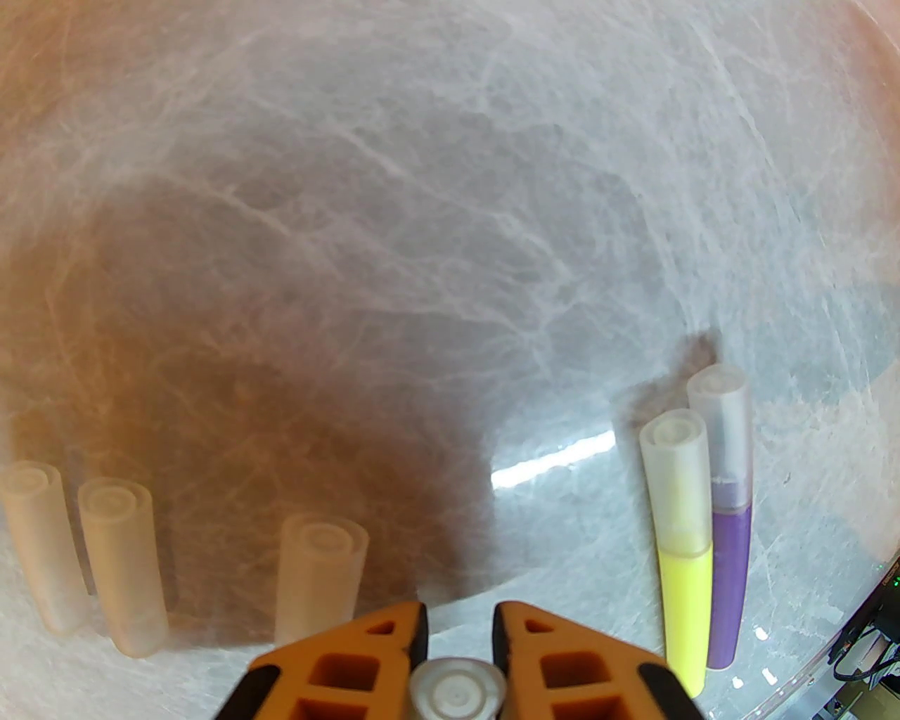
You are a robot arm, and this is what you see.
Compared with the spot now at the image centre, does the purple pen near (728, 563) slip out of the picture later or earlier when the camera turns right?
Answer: later
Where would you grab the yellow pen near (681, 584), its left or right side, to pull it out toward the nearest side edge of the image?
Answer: right
